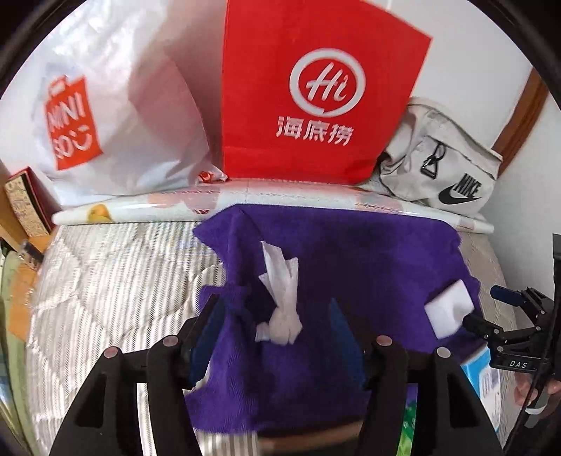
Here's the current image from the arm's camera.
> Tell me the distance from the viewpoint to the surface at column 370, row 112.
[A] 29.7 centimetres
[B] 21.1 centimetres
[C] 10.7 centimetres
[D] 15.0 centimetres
B
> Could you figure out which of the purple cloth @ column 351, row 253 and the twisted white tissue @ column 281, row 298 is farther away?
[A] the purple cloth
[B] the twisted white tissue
A
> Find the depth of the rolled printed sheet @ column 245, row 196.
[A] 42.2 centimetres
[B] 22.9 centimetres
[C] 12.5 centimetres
B
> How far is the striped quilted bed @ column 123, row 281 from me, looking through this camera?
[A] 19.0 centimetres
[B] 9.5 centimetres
A
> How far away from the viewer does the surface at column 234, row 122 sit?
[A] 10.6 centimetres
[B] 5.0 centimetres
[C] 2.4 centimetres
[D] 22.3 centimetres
D
